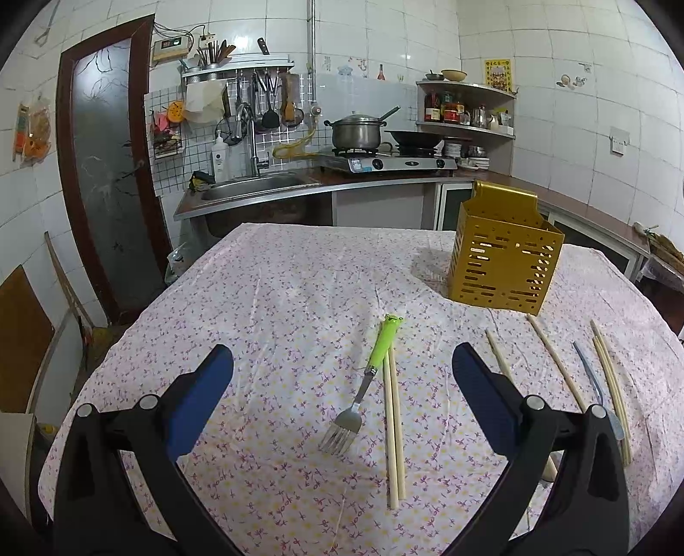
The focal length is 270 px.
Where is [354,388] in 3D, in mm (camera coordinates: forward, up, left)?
(246, -108, -13)

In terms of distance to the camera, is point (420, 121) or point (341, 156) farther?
point (420, 121)

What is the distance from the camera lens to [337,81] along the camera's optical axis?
1.30 metres

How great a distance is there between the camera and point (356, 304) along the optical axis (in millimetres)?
359

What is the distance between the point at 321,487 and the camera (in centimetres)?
15.8

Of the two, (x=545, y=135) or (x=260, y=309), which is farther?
(x=545, y=135)

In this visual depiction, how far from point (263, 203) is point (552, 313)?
99.5 cm

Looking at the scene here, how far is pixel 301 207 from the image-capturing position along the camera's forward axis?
1.10 meters

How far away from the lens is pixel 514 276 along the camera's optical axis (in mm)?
315

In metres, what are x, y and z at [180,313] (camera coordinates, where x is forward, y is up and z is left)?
(0.326, -0.052, 0.229)

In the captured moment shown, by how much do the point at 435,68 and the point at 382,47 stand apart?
517mm

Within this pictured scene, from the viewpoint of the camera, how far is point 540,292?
12.25 inches

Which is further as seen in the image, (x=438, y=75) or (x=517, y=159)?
(x=517, y=159)

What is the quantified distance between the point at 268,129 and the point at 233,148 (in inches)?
9.09

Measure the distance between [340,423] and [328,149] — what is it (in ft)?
5.23

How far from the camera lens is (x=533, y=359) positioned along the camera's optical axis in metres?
0.26

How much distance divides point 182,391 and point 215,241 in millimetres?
1059

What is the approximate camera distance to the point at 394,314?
341 millimetres

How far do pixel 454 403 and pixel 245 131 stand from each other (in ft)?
4.77

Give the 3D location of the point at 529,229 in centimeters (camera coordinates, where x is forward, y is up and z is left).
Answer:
(27.9, 6.2, -24.4)

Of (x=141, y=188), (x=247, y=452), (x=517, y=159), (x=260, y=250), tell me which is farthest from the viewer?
(x=517, y=159)

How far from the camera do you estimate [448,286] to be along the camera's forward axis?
1.282ft

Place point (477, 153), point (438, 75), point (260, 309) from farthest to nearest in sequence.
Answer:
1. point (477, 153)
2. point (438, 75)
3. point (260, 309)
